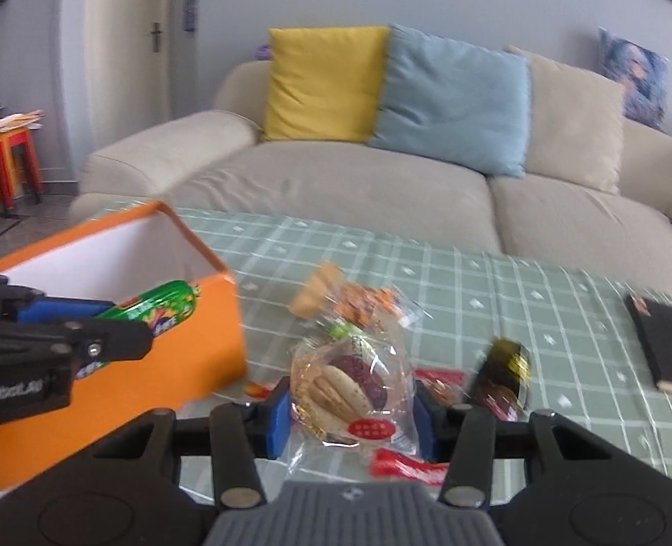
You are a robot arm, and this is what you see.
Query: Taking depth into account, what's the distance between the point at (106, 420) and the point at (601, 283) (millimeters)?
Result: 688
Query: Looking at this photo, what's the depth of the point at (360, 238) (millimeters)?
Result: 598
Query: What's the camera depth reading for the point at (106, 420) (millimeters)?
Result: 257
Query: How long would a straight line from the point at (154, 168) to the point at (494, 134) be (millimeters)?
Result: 873
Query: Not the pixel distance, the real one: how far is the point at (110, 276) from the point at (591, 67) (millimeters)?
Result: 1574
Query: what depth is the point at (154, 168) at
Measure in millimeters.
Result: 829
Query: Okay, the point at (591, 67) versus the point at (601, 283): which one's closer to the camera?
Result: point at (601, 283)
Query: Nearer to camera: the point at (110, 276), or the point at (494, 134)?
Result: point at (110, 276)
